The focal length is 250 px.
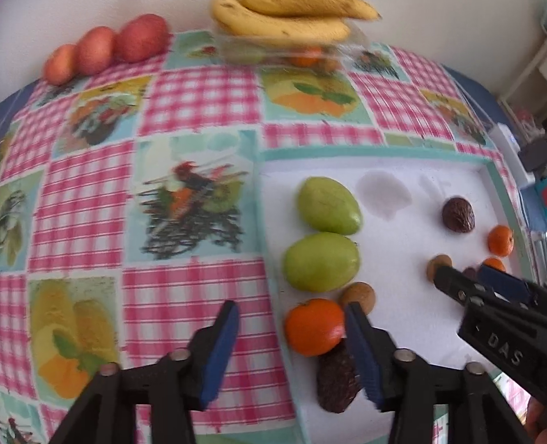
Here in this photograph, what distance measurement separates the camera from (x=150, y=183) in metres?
0.20

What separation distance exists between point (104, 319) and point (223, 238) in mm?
119

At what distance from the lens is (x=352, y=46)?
224 mm

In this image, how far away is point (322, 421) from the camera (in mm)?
139

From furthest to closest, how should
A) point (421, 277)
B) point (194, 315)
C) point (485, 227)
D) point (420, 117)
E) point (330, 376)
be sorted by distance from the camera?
point (420, 117)
point (485, 227)
point (421, 277)
point (194, 315)
point (330, 376)

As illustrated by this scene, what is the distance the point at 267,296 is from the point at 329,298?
0.04 m

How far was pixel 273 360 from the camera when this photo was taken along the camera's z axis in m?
0.16

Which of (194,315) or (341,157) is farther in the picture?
(341,157)

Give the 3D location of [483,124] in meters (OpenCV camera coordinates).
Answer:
(0.376, -0.190, 0.315)

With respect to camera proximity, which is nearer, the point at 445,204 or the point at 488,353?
the point at 488,353

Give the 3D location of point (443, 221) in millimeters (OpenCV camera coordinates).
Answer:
(165, -3, 205)

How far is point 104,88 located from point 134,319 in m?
0.29

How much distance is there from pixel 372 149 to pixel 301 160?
65 millimetres

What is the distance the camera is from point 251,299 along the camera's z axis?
174mm

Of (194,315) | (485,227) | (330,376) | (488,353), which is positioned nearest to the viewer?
(488,353)

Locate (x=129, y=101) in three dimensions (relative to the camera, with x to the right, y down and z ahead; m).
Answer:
(-0.168, -0.141, 0.233)

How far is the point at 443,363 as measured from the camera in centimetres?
16.0

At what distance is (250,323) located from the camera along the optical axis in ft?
0.55

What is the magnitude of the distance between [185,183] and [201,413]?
18.3 centimetres

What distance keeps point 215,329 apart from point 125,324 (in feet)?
0.39

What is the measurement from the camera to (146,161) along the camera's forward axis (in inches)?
8.14

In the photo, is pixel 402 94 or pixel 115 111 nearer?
pixel 115 111

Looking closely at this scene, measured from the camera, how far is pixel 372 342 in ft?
0.26
